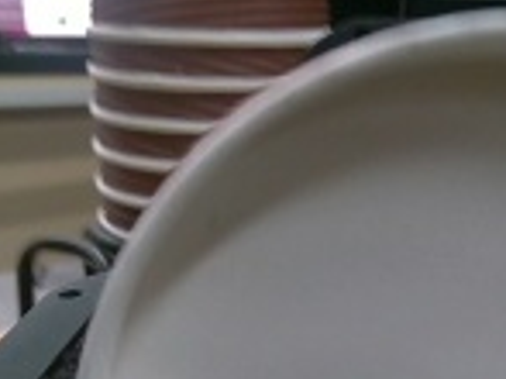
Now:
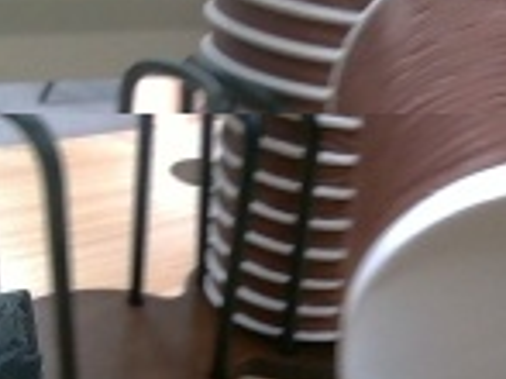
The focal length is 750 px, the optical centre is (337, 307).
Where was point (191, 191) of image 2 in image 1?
hidden
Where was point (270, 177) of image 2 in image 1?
hidden
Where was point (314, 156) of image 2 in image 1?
hidden
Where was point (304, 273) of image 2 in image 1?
out of view
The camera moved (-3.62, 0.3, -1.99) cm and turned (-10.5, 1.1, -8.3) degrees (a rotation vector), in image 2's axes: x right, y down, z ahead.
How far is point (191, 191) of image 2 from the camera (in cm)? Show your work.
Match in image 1: hidden, so can't triangulate
Depth by eye ≈ 48.9 cm
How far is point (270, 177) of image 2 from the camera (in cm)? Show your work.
Match in image 1: hidden, so can't triangulate
Depth by eye ≈ 29.5 cm
